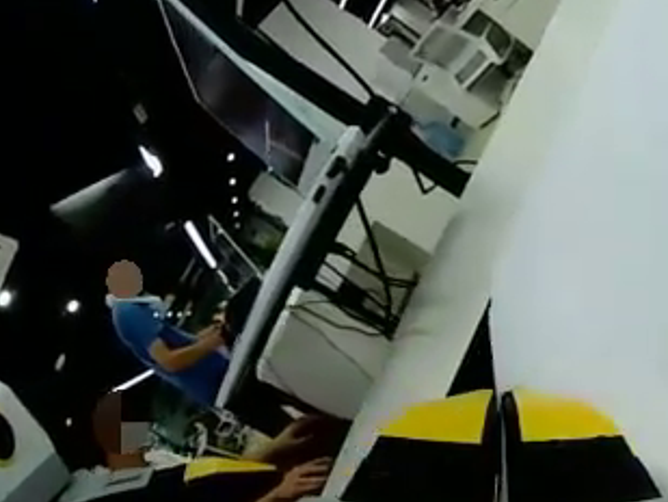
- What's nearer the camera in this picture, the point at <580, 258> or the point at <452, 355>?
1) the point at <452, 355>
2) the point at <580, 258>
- 2) the point at <580, 258>
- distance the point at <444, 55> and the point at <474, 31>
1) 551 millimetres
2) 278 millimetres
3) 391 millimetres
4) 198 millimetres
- 2) 278 millimetres
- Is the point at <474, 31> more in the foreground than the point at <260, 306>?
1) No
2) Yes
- 1) No
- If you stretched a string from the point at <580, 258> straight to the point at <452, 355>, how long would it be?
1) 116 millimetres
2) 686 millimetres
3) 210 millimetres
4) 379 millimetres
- 1) 116 millimetres
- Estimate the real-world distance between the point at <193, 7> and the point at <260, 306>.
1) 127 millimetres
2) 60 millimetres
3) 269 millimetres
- 3) 269 millimetres
